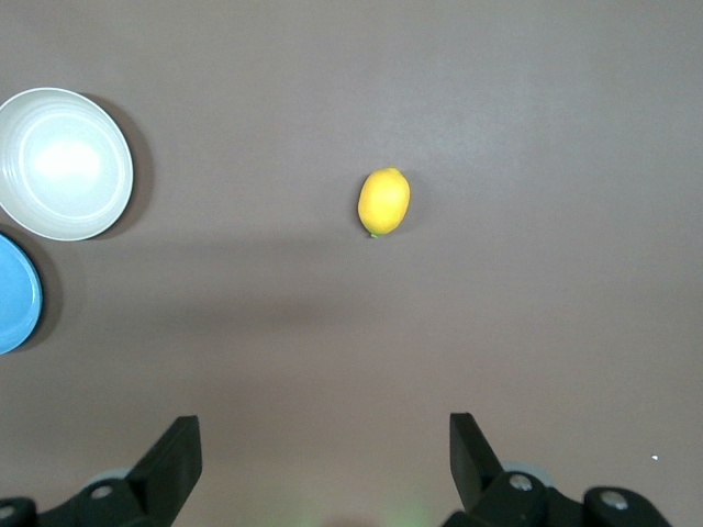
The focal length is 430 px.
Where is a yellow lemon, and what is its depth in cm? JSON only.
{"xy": [385, 198], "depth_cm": 52.0}
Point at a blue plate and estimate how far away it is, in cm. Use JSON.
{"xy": [20, 288], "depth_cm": 60.7}
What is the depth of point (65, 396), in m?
0.657
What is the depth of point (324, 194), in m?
0.582
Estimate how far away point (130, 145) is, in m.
0.576
